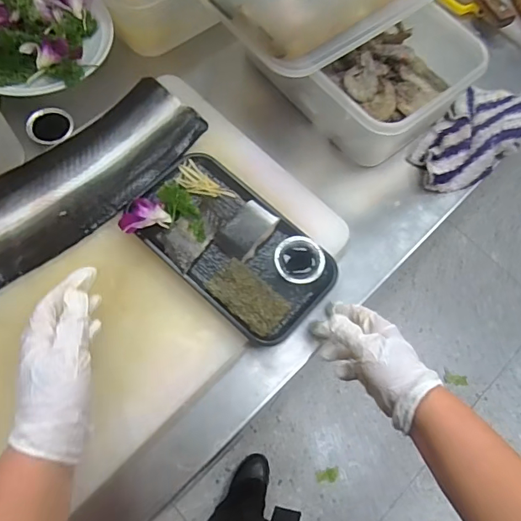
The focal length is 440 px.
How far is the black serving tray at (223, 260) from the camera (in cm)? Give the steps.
Opposite edges: (162, 178), (308, 314)
Physical size ≈ 22.6 cm
Apparent size = √((308 - 162)² + (314 - 178)²) = 200 px
Distance = focal length × physical size / apparent size = 440 × 22.6 / 200 = 49.7 cm
